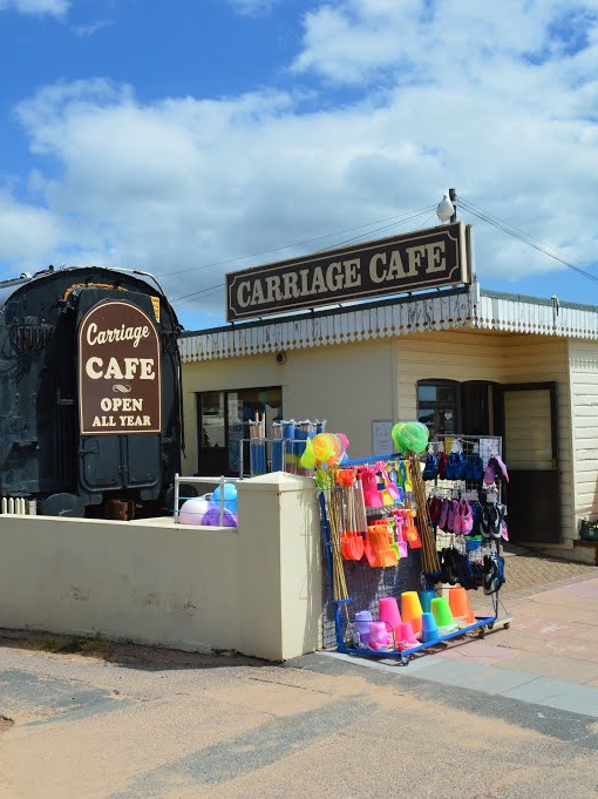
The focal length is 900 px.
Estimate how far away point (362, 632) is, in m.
8.148
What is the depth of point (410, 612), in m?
8.453
